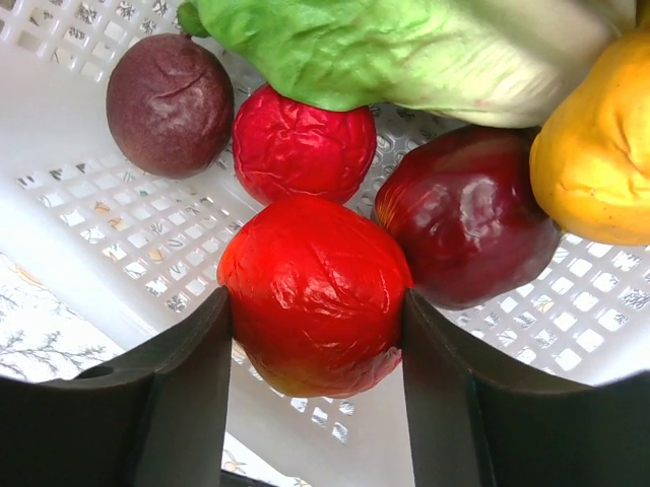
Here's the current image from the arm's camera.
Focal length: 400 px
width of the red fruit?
6.2 cm.
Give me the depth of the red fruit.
11.7 cm.
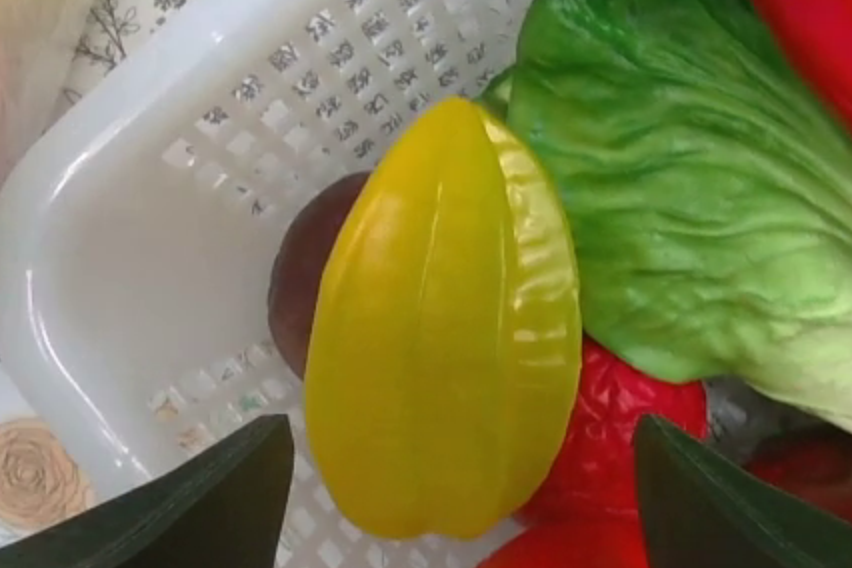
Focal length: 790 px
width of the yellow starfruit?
5.7 cm.
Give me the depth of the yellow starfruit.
15.5 cm.
